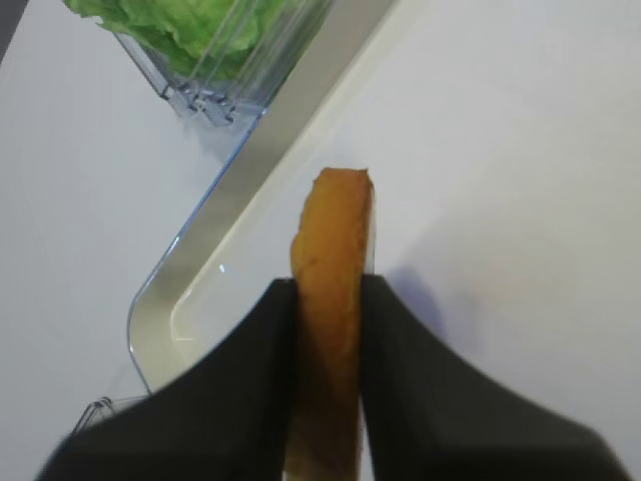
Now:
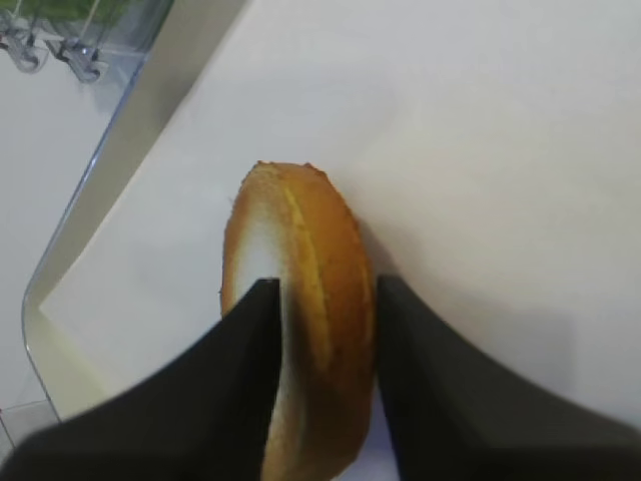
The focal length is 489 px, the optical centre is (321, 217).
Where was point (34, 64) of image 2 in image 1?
[194, 112]
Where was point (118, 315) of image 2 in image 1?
[213, 320]
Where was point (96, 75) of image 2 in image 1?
[230, 122]
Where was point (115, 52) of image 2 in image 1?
[245, 105]
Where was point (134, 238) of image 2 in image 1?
[233, 255]
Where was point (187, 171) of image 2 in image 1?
[285, 199]
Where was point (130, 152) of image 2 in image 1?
[239, 183]
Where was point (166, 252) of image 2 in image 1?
[262, 265]
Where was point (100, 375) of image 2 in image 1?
hidden
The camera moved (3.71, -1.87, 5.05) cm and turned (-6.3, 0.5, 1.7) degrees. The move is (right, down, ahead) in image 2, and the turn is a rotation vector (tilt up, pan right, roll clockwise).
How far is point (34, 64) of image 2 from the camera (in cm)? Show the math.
In image 1: (194, 112)
Lens distortion: small
With the camera's turn undone = (194, 112) rotated by (6.3, -0.5, -1.7) degrees = (182, 58)
Disparity in x = 182 - 34 = 148 px
Pixels from centre = 182 - 321 = -139 px
Depth = (focal length × move right - pixels from centre × move ahead) / disparity = (489 × 3.71 - (-139) × 5.05) / 148 = (1814.19 - (-701.95)) / 148 = 2516.14 / 148 = 17.0 cm
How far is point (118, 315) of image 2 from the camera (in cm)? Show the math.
In image 1: (213, 320)
Lens distortion: small
With the camera's turn undone = (213, 320) rotated by (6.3, -0.5, -1.7) degrees = (213, 268)
Disparity in x = 213 - 118 = 95 px
Pixels from centre = 213 - 321 = -108 px
Depth = (focal length × move right - pixels from centre × move ahead) / disparity = (489 × 3.71 - (-108) × 5.05) / 95 = (1814.19 - (-545.4)) / 95 = 2359.59 / 95 = 24.8 cm
